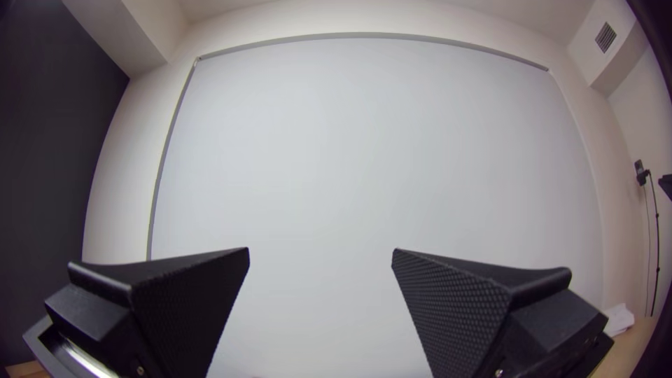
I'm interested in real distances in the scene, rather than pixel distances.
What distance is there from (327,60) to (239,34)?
1.713 feet

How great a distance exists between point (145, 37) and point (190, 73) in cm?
35.7

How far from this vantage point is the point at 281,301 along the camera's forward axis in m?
0.583

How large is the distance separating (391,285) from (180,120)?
3.151 ft

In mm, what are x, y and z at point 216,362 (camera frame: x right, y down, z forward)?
(-306, 505, 530)

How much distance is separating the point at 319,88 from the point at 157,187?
0.692m

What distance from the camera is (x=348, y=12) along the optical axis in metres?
0.906

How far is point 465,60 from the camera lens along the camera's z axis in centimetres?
76.5

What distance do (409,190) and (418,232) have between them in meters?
0.121

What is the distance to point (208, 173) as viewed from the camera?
736mm

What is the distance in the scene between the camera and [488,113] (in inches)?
26.95

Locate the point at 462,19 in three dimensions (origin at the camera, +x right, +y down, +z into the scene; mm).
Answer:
(717, -874, 830)

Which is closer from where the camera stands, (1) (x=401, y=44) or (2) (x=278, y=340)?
(2) (x=278, y=340)

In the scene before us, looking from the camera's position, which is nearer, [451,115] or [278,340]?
[278,340]

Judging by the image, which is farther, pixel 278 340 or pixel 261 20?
pixel 261 20

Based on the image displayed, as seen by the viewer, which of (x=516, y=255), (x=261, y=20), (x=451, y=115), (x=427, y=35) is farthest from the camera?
(x=261, y=20)

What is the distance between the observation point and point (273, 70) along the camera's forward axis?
84.6 cm

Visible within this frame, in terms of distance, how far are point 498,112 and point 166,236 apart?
1258mm

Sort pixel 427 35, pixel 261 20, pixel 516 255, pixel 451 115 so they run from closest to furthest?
1. pixel 516 255
2. pixel 451 115
3. pixel 427 35
4. pixel 261 20

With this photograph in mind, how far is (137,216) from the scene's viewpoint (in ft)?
2.382

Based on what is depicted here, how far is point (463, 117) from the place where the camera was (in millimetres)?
691

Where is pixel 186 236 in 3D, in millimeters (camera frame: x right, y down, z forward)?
(-424, 144, 674)

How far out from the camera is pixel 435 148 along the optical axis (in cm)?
67.1
